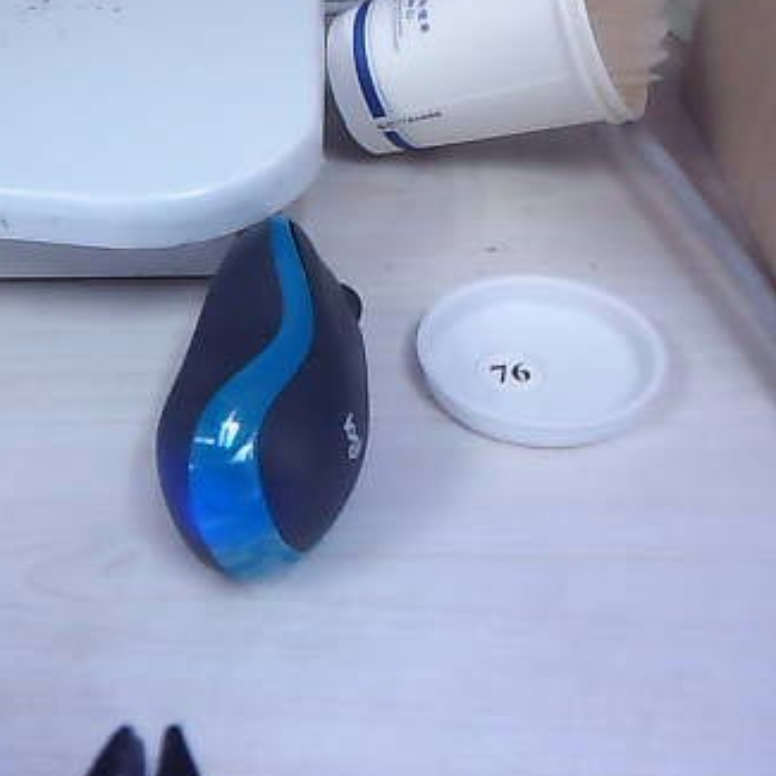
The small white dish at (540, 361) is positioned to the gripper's right.
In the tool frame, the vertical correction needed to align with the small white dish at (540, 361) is 9.7cm down.
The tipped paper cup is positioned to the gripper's right.
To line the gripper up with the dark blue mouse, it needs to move 0.9cm to the right.
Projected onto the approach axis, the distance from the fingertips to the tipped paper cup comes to 28.2cm.
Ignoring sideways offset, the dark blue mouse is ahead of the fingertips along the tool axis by 13.6cm.
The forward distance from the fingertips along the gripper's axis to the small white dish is 20.3cm.
